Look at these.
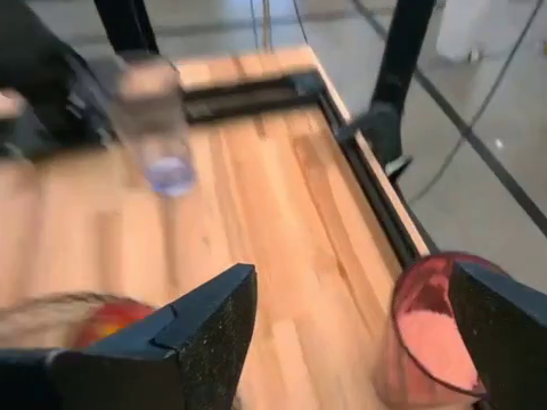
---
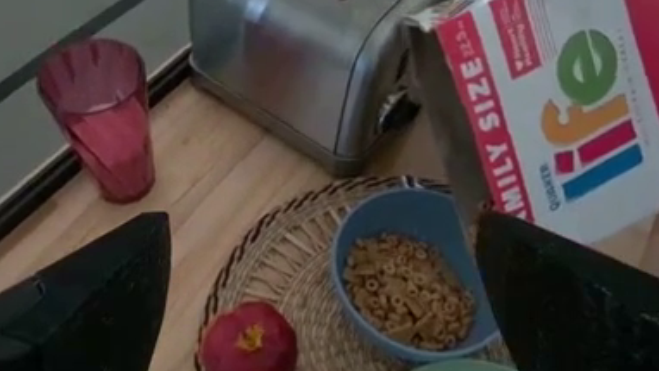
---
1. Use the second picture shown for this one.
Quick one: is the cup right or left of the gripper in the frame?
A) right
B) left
B
